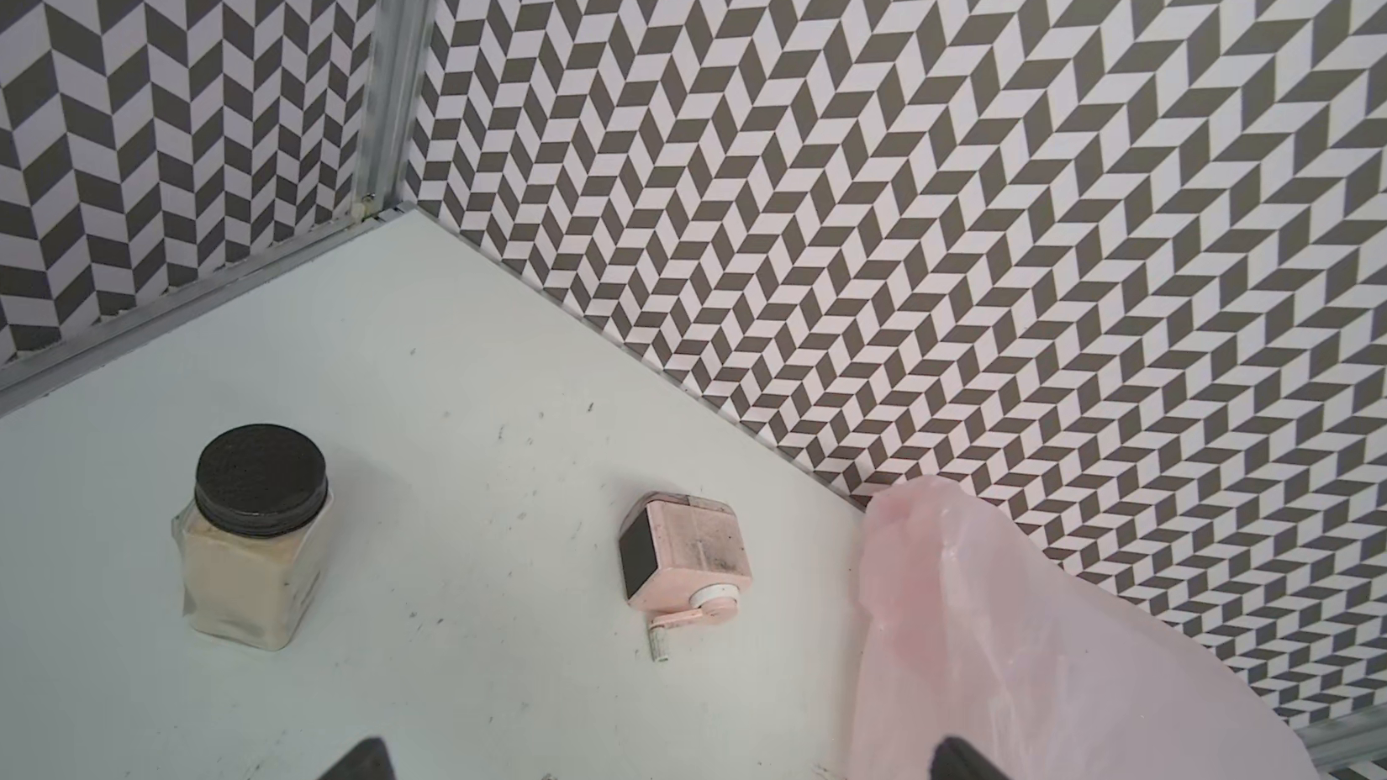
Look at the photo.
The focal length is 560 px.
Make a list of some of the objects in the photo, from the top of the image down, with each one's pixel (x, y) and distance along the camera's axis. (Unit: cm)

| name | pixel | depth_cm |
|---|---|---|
| jar with black lid | [252, 536] | 22.7 |
| pink pencil sharpener | [684, 561] | 36.6 |

